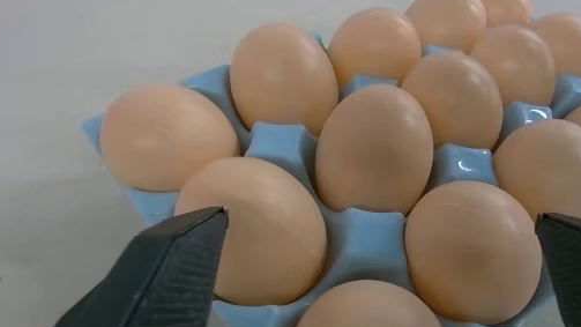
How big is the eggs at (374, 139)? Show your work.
Physical span ≈ 4.0 cm
Endpoints: (371, 210), (378, 84)
Span in the image = √((378 - 371)² + (210 - 84)²) = 126 px
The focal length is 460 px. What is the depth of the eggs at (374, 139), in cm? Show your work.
Distance from the camera = focal length · physical span / span in the image = 460 · 4.0 / 126 = 14.6 cm
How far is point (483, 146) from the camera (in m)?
0.160
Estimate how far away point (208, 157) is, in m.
0.136
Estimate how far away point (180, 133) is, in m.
0.132
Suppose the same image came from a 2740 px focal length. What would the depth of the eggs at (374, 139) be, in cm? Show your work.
Distance from the camera = focal length · physical span / span in the image = 2740 · 4.0 / 126 = 87.0 cm
